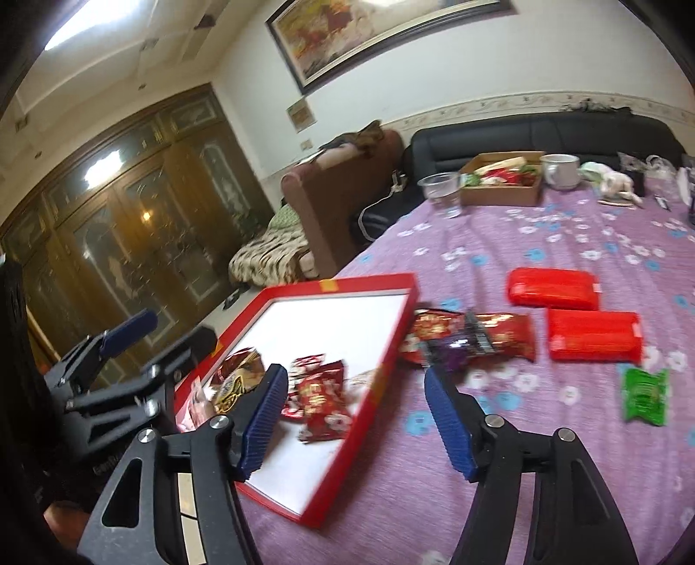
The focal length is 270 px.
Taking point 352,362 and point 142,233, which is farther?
point 142,233

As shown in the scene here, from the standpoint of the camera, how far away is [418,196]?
1.470 meters

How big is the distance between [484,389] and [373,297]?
180mm

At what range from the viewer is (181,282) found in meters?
2.516

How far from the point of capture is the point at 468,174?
527mm

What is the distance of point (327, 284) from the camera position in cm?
35.9

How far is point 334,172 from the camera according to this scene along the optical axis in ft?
4.332

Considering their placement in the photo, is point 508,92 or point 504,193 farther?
point 508,92

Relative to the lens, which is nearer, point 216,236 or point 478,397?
point 478,397

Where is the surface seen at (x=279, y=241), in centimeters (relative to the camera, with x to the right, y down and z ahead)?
(-64.9, -49.5, 221.0)

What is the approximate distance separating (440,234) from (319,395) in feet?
1.070

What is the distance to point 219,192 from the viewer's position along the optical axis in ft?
8.817

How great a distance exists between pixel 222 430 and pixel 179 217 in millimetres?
3149

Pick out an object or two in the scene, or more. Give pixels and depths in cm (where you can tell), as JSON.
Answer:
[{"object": "red packet", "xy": [324, 400], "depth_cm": 19.5}, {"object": "purple packet", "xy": [456, 348], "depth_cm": 20.3}, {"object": "green packet", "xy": [645, 396]}]

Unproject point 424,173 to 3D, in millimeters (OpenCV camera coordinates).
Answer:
(431, -783, 1493)

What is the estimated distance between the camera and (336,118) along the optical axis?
1.900 meters

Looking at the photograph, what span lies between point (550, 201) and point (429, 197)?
234 mm

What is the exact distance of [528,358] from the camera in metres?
0.190
